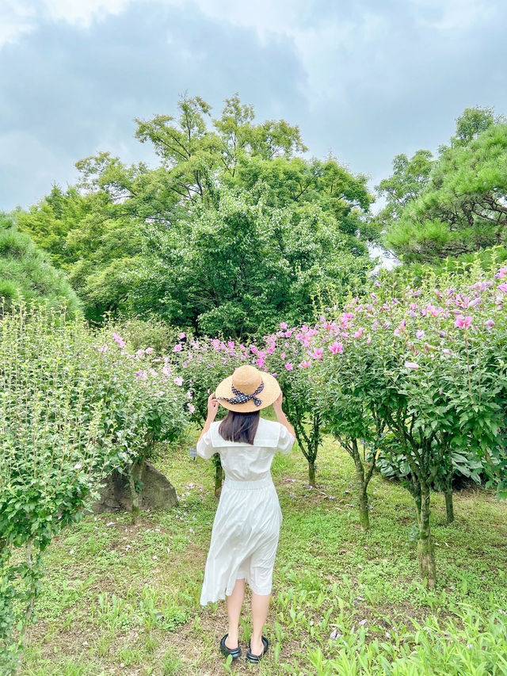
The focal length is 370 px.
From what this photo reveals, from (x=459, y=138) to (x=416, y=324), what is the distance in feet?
43.9

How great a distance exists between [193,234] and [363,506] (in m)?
8.25

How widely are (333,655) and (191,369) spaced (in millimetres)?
3170

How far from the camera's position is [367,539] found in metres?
3.58

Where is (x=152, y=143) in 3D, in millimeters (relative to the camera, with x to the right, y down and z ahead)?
(-4246, -8160, 15594)

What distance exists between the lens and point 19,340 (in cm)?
318

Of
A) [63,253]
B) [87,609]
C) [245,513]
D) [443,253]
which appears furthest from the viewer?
[63,253]

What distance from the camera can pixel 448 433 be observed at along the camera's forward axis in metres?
2.63

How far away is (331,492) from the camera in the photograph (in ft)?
16.1

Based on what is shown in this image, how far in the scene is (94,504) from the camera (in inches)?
159

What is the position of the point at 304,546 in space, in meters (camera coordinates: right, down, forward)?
(0.47, 1.93, 3.43)

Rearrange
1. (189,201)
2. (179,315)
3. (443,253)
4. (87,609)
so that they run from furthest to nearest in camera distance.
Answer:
1. (189,201)
2. (179,315)
3. (443,253)
4. (87,609)

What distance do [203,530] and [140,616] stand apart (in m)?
1.31

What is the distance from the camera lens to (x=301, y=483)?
5.27 metres

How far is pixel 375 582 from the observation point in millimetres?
2885

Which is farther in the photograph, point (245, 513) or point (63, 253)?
point (63, 253)

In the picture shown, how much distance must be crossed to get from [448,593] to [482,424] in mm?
1505

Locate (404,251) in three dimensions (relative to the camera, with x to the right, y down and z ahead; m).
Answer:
(3.05, -1.75, 7.50)

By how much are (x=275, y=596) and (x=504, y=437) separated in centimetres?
197

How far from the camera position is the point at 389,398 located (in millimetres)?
2895

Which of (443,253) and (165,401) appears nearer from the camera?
(165,401)

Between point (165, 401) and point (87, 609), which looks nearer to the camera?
point (87, 609)

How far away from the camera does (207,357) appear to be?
4664 mm
